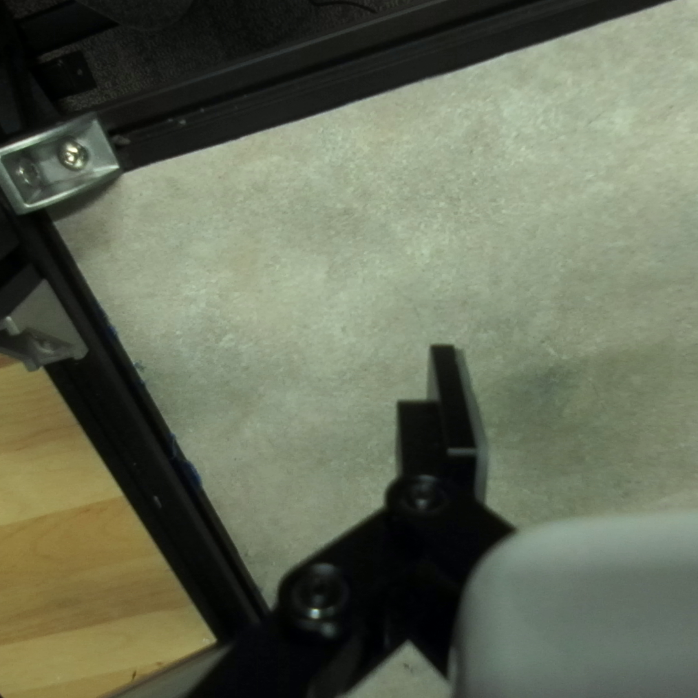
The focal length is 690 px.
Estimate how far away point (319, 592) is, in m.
0.095
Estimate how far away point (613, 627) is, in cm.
6.9
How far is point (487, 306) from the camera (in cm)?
25.0
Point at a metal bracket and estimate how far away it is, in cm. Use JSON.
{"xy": [56, 163], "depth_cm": 21.4}
